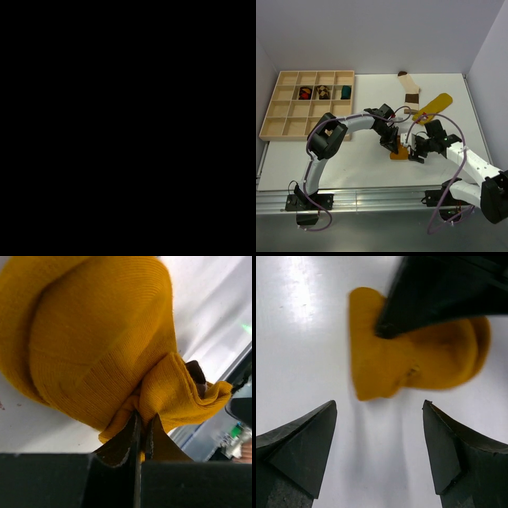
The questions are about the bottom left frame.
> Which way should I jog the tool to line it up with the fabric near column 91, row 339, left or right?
left
